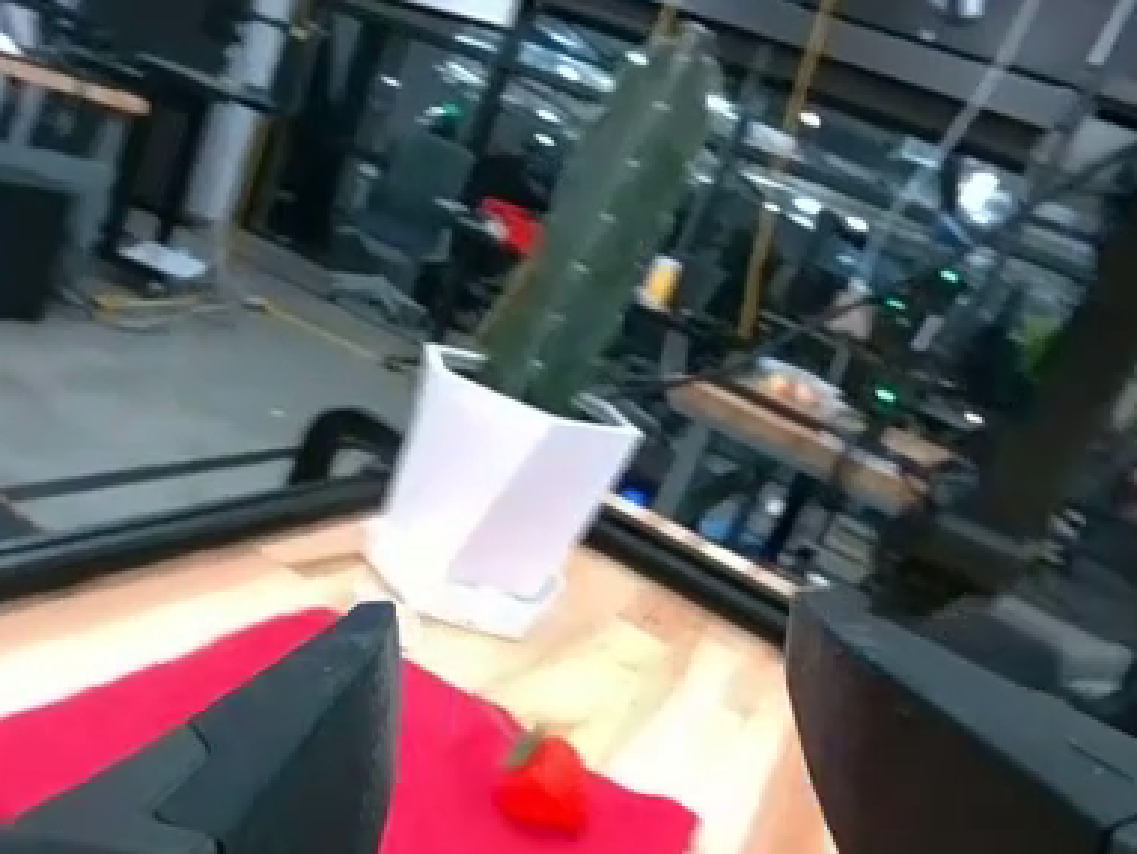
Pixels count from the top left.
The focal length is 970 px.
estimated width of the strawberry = 1.4 in
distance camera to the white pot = 21.6 in
